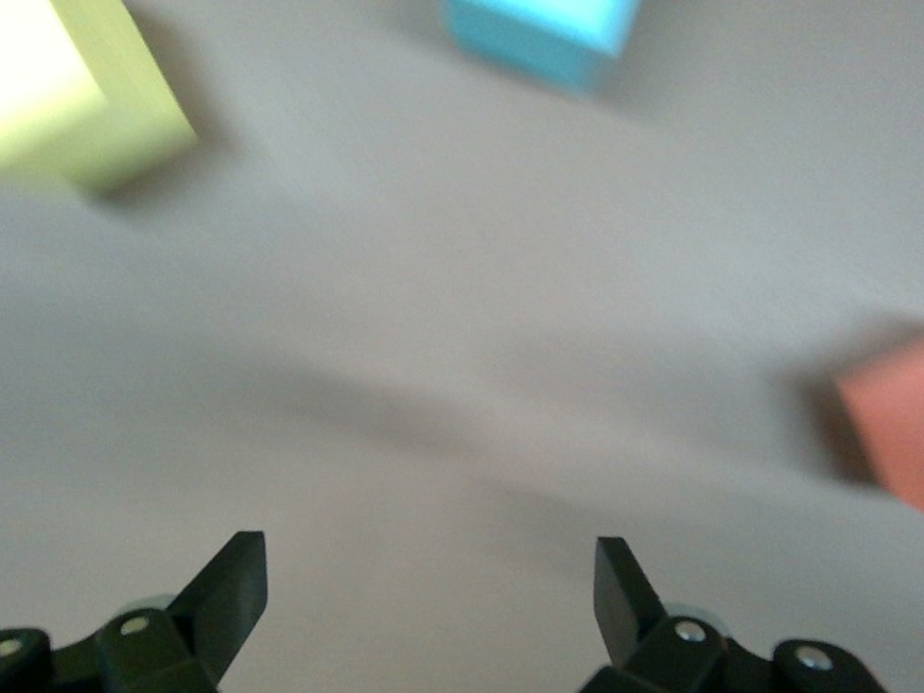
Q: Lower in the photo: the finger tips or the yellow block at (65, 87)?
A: the finger tips
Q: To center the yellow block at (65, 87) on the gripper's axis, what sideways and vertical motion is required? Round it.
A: left: 0.12 m, up: 0.15 m
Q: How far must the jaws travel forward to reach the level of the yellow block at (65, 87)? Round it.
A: 0.04 m
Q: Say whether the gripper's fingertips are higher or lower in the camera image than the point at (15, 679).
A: higher
